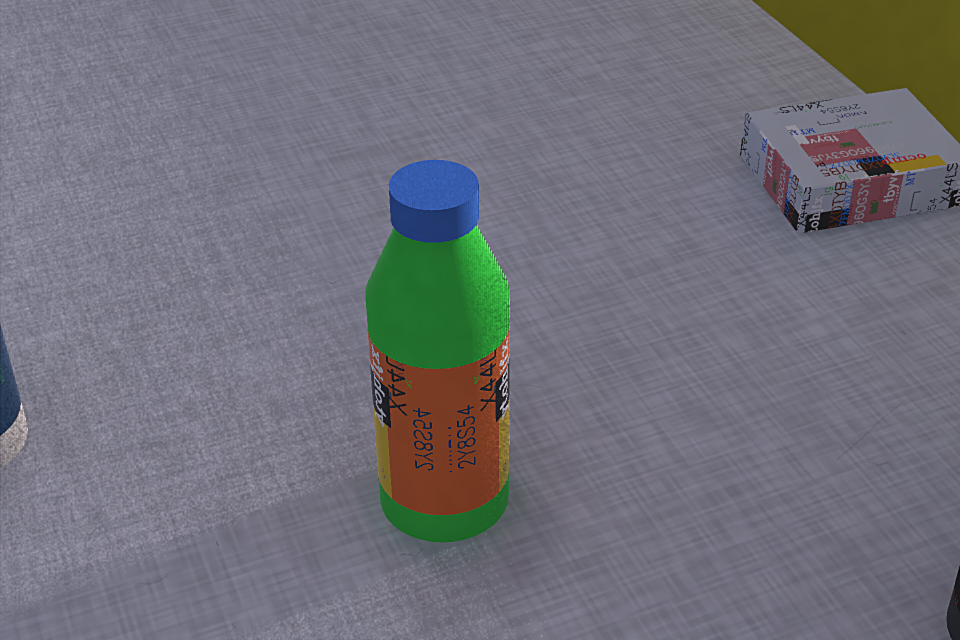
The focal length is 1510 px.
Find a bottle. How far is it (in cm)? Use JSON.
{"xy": [439, 359], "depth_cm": 51.8}
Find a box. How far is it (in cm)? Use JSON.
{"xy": [852, 159], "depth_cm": 73.1}
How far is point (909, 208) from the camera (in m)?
0.737
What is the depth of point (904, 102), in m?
0.771
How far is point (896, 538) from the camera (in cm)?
57.5
